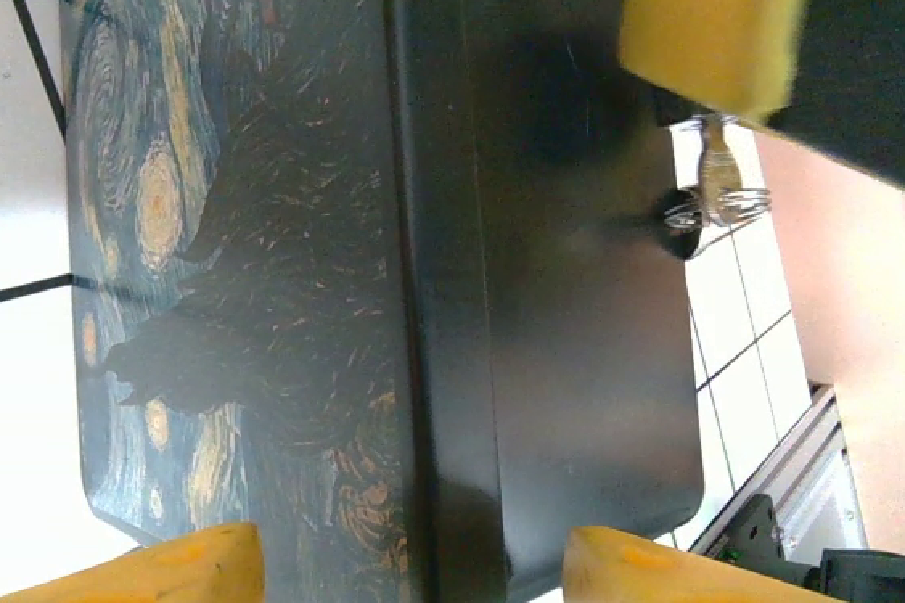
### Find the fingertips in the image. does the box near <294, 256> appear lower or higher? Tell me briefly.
In the image, the box near <294, 256> appears higher than the fingertips.

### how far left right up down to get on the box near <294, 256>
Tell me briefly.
Shift it 0.8 inches to the left and 1.4 inches up.

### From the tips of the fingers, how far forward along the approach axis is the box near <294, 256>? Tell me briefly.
Still 1.3 inches.

